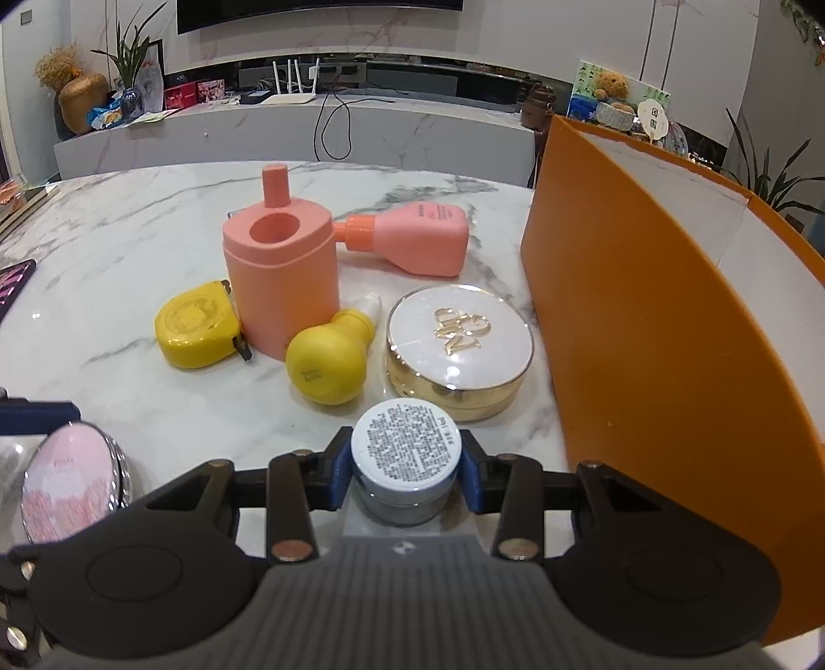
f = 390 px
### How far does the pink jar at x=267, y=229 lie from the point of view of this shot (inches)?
6 in

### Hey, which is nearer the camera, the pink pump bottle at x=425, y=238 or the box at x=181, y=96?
the pink pump bottle

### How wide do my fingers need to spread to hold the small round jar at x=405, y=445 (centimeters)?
3 cm

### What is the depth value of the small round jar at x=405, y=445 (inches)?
4 in

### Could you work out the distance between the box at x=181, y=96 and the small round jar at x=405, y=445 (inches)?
76 in

